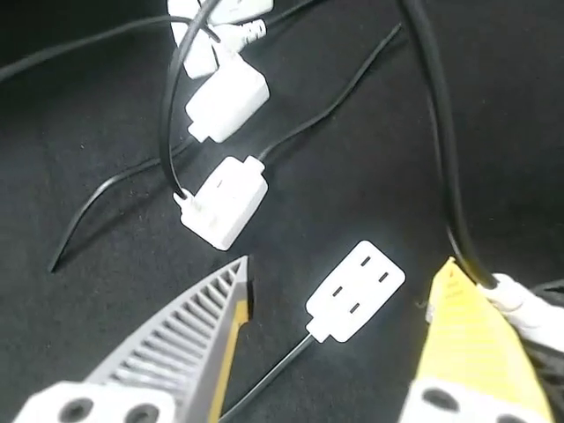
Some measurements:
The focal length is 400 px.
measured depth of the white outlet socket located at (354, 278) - 21.3 cm
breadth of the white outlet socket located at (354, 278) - 3.0 cm
